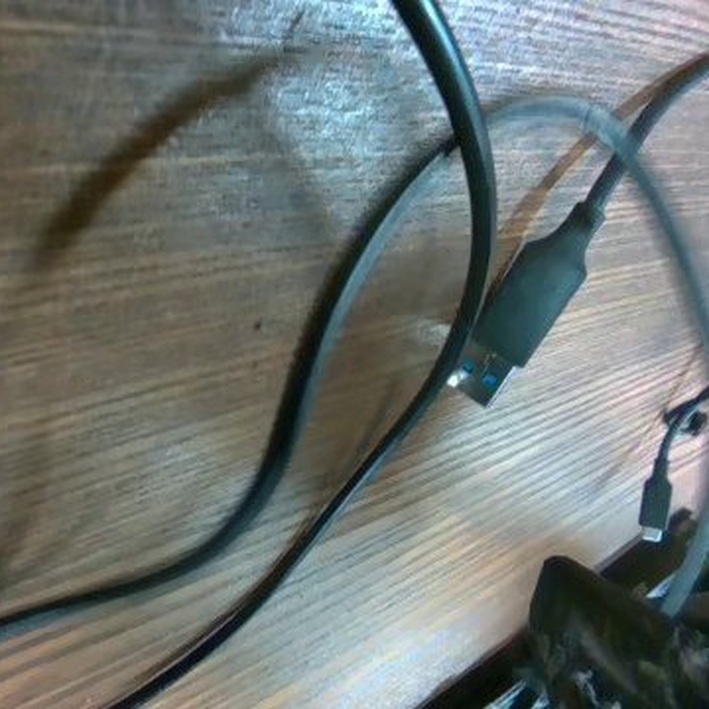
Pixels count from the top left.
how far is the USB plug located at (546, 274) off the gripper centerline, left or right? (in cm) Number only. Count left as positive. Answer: -6.3
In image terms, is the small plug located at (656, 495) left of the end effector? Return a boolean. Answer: False
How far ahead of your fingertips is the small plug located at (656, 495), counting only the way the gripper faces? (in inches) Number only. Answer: 6.3
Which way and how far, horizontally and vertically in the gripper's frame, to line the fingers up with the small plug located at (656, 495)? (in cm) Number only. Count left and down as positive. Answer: [-18.0, 11.1]
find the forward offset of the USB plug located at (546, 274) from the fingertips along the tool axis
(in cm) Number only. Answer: 6.2
